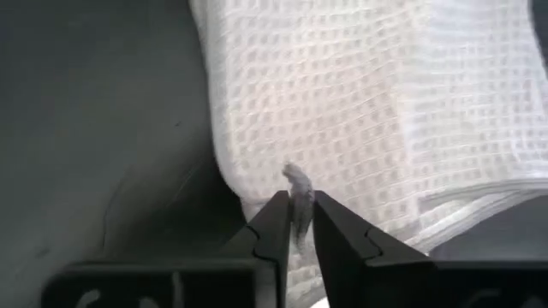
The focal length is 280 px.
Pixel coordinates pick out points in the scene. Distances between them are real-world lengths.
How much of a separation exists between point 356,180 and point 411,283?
0.11m

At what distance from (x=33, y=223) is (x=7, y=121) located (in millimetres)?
44

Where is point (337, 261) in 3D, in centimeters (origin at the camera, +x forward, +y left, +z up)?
(7.5, -1.7, -2.8)

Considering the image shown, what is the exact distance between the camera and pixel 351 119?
148 mm

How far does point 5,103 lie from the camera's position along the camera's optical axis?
0.12 m

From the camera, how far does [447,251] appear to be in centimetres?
16.5

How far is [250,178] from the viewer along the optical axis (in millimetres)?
133

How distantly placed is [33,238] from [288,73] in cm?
13.7

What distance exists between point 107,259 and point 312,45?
0.470 feet

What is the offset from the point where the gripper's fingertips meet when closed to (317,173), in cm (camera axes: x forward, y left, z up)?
(3.3, -1.1, 1.1)

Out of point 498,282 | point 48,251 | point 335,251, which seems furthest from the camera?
point 48,251

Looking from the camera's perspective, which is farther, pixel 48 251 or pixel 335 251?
pixel 48 251

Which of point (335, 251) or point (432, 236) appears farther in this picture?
point (432, 236)

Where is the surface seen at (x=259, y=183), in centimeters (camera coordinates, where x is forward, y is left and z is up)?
(13.4, 0.8, -1.3)

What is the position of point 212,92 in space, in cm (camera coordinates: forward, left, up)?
(13.3, 3.0, 3.1)

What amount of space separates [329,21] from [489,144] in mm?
122

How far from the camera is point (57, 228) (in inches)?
4.70

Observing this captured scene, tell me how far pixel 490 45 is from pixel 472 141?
6.3 cm

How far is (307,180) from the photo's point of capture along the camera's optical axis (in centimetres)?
14.1

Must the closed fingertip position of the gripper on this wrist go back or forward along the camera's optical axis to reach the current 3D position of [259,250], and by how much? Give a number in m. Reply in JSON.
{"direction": "back", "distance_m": 0.048}

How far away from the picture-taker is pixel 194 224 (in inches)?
5.19

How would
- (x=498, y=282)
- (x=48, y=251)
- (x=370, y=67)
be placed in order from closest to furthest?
1. (x=498, y=282)
2. (x=48, y=251)
3. (x=370, y=67)

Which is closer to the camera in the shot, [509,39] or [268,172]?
[268,172]

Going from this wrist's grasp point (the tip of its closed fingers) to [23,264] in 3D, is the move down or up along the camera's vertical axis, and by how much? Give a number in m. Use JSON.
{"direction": "down", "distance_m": 0.027}

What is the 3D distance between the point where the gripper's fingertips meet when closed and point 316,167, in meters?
0.04

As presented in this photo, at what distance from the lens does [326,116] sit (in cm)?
14.6

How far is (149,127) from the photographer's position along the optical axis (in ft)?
0.42
